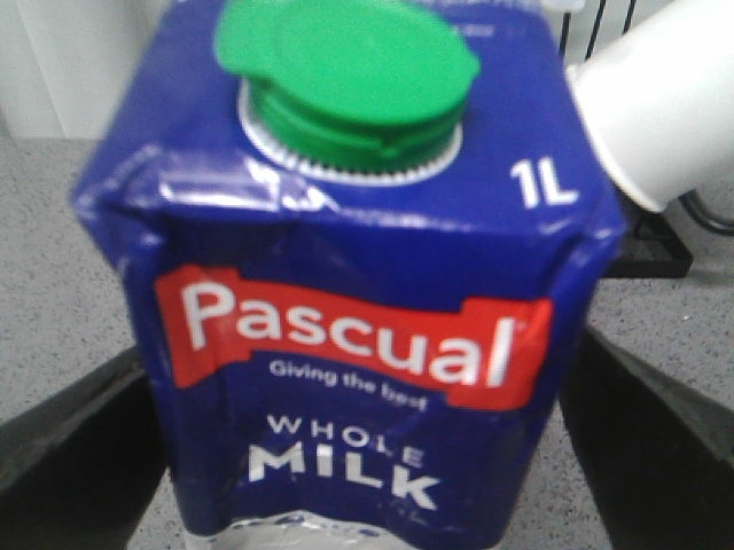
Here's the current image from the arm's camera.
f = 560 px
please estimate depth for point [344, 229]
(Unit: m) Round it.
0.07m
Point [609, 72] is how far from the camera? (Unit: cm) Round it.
28cm
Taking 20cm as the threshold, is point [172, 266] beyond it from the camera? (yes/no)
no
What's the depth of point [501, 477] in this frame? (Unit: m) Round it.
0.10m
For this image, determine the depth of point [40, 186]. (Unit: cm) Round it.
41cm
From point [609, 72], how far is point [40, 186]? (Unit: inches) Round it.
15in
